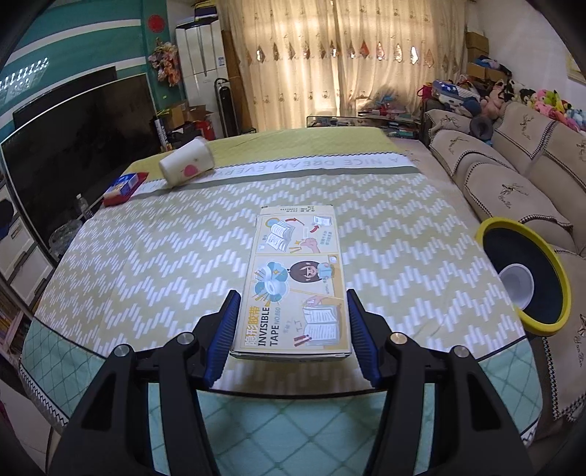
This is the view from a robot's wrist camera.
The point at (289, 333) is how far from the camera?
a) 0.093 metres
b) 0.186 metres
a
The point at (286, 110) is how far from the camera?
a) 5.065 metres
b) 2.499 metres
b
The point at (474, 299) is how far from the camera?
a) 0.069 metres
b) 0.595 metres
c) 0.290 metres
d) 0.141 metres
d
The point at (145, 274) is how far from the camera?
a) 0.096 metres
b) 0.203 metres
b
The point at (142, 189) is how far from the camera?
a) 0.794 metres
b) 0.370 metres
b
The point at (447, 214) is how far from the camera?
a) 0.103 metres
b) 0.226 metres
b
